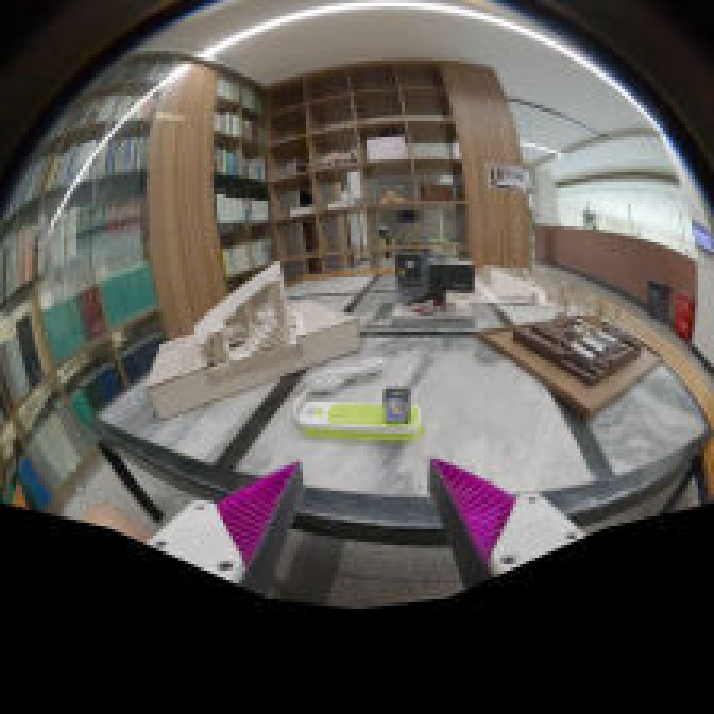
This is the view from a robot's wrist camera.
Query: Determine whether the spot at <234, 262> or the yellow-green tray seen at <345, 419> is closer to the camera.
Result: the yellow-green tray seen at <345, 419>
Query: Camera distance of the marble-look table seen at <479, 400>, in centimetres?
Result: 48.7 centimetres
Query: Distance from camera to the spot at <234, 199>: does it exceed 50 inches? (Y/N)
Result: Y
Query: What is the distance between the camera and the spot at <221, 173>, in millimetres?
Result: 1910 millimetres
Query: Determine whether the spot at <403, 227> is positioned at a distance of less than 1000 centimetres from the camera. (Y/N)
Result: Y
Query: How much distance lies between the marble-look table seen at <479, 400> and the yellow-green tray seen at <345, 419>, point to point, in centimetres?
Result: 25.4 centimetres
